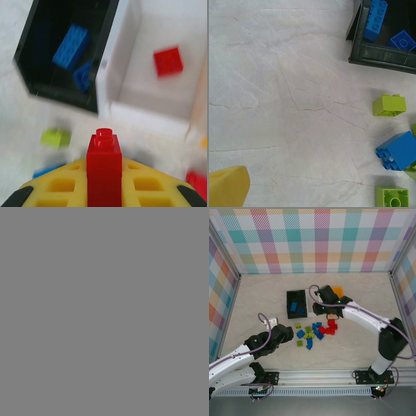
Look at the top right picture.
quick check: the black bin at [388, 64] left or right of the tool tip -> Right!
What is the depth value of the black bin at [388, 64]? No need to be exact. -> The black bin at [388, 64] sits about 236 mm away.
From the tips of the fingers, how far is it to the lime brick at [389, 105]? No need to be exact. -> My estimate: 147 mm.
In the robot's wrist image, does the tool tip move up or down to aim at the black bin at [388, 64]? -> Shift up, then it points at the black bin at [388, 64].
